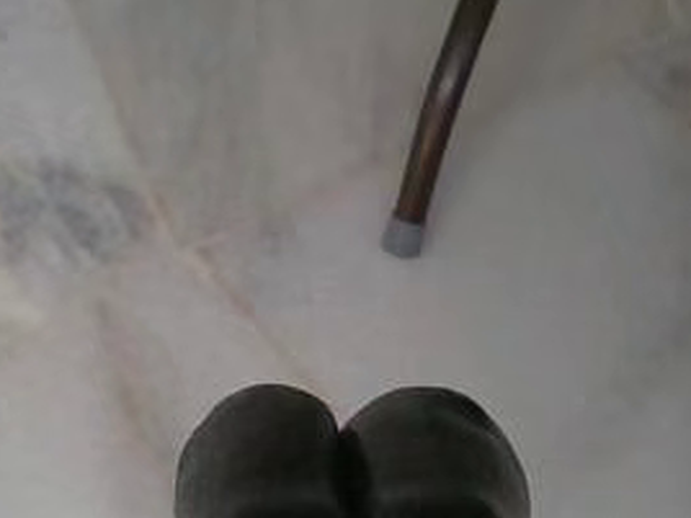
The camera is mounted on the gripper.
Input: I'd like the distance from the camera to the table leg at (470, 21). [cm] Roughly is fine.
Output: 62
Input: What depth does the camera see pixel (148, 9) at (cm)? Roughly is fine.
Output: 76
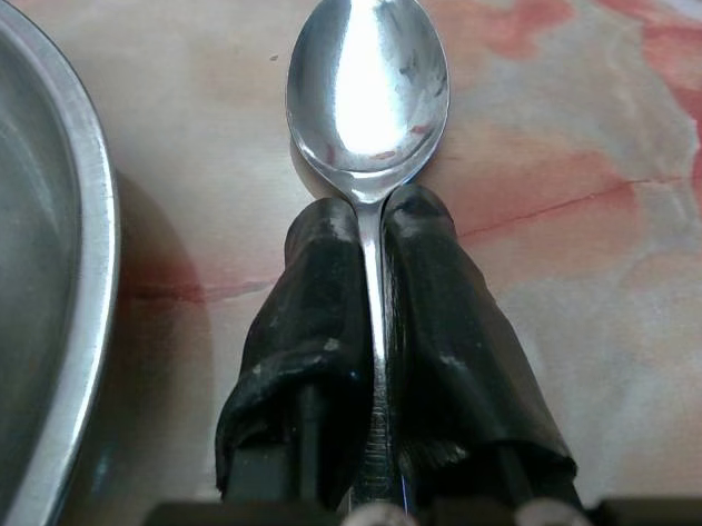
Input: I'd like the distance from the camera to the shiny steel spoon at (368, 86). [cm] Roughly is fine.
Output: 12
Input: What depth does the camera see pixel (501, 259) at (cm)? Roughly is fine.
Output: 11
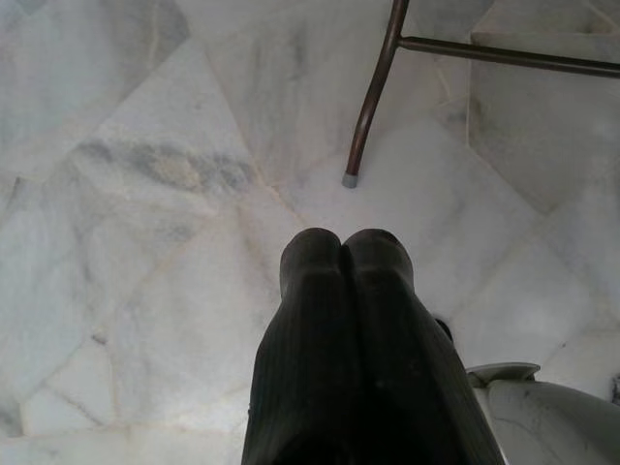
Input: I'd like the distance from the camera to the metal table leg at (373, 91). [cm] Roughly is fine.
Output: 59
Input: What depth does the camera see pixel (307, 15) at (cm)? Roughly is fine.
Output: 75
